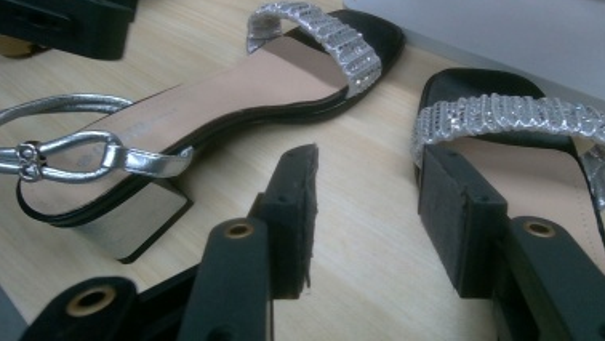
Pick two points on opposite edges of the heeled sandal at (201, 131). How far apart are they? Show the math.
Real size ≈ 22.5 cm
Edge pixels: (21, 204), (398, 52)
Size in pixels = √((398 − 21)² + (204 − 52)²) = 406 px
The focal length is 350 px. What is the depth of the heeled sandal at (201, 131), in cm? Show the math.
Depth = focal length × real size ÷ size in pixels = 350 × 22.5 ÷ 406 = 19.4 cm
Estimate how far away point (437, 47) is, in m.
0.255
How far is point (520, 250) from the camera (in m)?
0.064
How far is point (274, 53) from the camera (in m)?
0.251
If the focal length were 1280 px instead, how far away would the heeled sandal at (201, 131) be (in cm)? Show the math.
Depth = focal length × real size ÷ size in pixels = 1280 × 22.5 ÷ 406 = 70.9 cm
